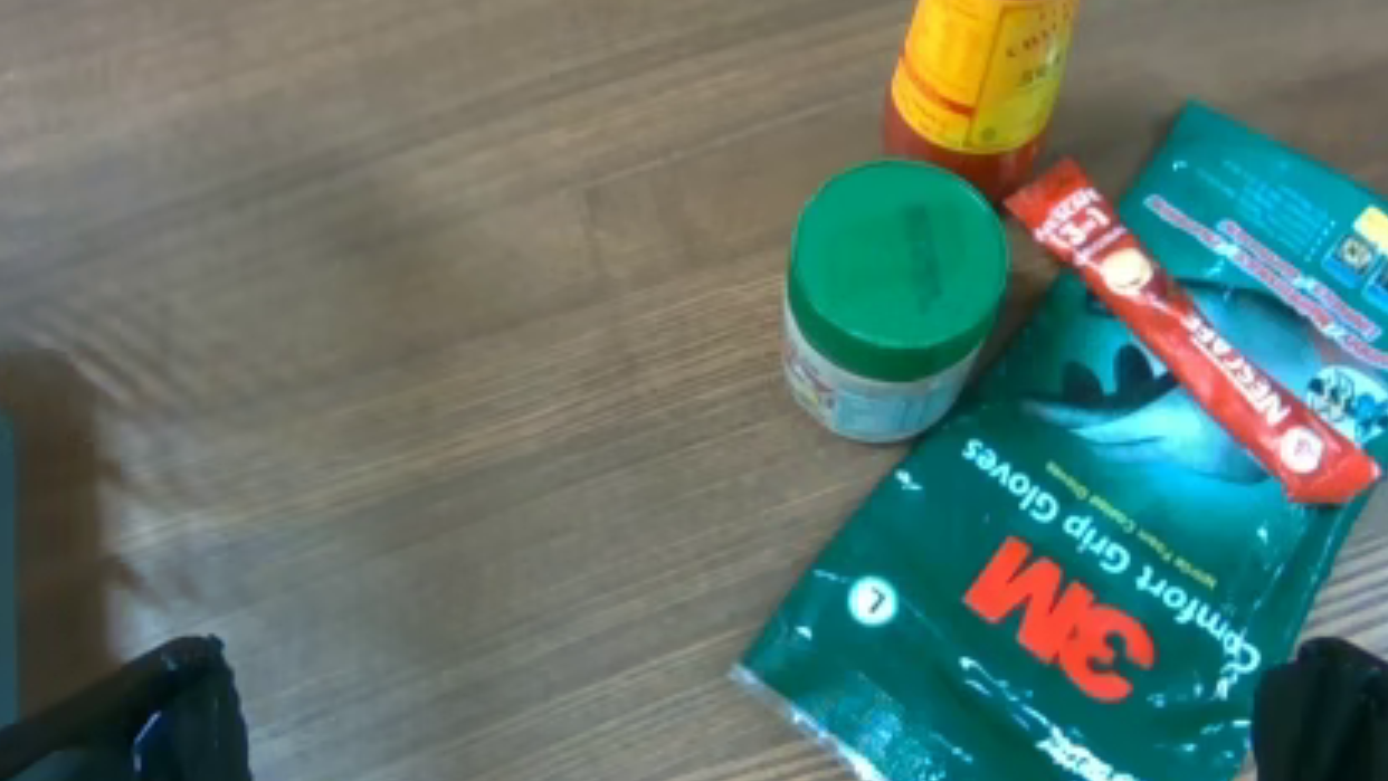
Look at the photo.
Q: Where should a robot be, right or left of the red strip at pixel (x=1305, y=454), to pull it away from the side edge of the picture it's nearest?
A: left
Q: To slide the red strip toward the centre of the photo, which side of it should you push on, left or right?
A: right
